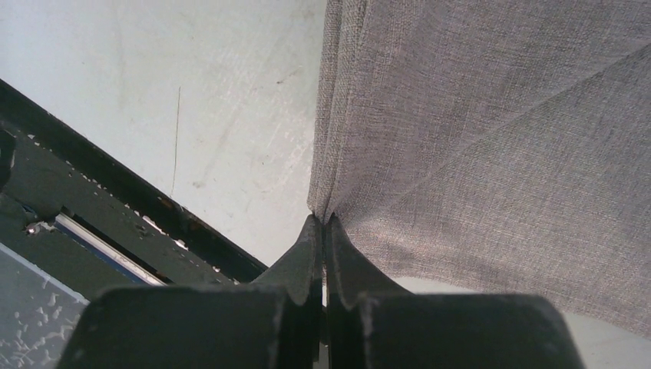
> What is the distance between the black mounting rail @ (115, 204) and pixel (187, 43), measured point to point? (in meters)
0.132
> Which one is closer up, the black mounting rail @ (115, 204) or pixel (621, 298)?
pixel (621, 298)
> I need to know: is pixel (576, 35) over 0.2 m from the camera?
No
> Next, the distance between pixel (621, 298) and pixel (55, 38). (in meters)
0.355
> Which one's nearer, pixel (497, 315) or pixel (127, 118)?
pixel (497, 315)
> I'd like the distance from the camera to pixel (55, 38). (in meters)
0.193
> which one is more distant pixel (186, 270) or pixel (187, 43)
pixel (186, 270)
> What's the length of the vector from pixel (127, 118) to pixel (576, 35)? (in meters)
0.241
